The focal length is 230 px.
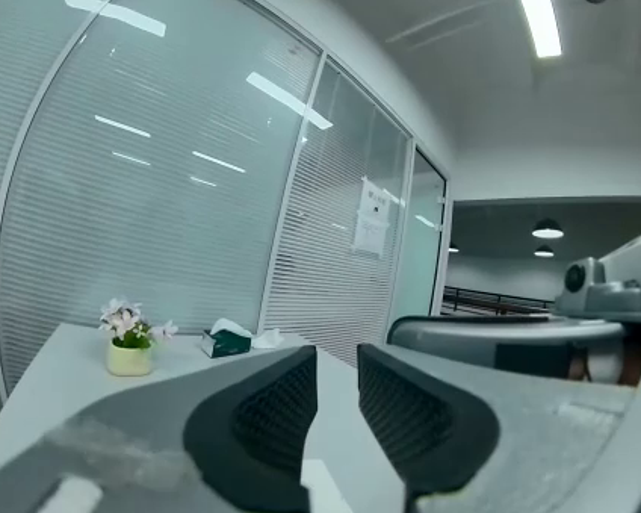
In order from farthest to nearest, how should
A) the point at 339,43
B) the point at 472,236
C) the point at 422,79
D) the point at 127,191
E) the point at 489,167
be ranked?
the point at 472,236
the point at 489,167
the point at 422,79
the point at 339,43
the point at 127,191

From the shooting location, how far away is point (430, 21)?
1.04m

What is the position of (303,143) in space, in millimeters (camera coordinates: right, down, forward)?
(-92, -568, 1054)

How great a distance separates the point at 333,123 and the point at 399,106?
2.727 feet

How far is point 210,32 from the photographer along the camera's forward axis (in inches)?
26.13

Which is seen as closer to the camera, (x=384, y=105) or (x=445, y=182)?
(x=384, y=105)

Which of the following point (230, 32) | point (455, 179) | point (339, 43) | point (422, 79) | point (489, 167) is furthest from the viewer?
point (455, 179)

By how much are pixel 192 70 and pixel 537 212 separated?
5.34 m

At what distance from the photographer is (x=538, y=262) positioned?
3554mm

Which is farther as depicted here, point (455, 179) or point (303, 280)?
point (455, 179)

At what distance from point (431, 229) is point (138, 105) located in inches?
92.05

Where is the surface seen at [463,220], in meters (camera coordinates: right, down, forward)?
(3.062, -0.720, 4.328)

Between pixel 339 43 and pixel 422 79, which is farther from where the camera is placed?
pixel 422 79

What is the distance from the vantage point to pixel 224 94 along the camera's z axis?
0.78 m

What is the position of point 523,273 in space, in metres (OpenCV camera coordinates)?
(4.141, 0.465, 3.728)

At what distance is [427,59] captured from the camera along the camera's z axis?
1.72 m

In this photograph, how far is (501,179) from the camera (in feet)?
6.23

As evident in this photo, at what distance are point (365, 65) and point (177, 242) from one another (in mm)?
1631

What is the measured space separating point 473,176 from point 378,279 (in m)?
1.77

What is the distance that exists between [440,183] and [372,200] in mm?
1307

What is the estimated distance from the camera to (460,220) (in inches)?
172.30

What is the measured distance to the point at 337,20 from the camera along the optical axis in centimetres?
107.0

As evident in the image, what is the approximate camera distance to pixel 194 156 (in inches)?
29.77
